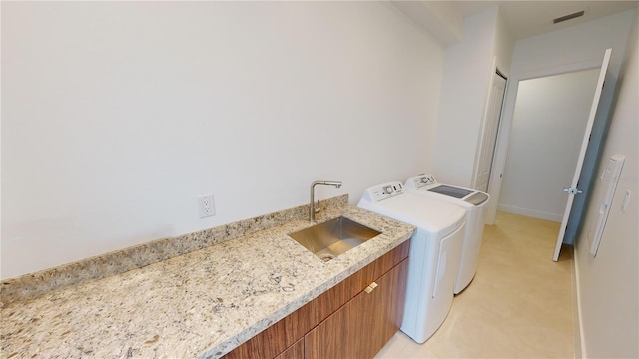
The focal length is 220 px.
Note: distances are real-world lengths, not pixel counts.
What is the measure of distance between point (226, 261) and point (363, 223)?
83 cm

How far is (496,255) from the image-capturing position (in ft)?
8.33

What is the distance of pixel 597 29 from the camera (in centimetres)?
243

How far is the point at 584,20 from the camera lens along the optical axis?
2432mm

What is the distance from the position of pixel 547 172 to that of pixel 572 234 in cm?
109

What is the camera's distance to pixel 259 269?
0.90 metres

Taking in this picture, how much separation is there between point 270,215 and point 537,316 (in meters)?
2.26

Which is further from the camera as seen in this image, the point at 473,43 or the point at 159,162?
the point at 473,43

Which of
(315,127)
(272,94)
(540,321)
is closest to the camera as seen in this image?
(272,94)

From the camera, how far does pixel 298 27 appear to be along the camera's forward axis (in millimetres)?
1214

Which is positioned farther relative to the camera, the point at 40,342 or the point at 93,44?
the point at 93,44

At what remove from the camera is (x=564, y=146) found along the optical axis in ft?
10.7

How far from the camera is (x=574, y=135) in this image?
3180mm

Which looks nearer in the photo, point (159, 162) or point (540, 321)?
point (159, 162)

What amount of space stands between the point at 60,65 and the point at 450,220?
1.95 meters

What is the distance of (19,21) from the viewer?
0.64 m

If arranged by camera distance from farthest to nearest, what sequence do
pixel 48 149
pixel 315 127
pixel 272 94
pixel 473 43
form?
pixel 473 43 → pixel 315 127 → pixel 272 94 → pixel 48 149

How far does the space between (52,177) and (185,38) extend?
0.69 m

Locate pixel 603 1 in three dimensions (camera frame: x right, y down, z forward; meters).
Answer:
(2.72, -1.71, 2.06)

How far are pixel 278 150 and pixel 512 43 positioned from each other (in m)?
3.63

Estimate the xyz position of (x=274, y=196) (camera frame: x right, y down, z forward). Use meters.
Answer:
(-0.27, 0.10, 1.29)

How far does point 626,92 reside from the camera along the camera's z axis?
5.89 feet

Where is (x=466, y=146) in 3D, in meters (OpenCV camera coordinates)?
(1.65, -0.37, 2.41)
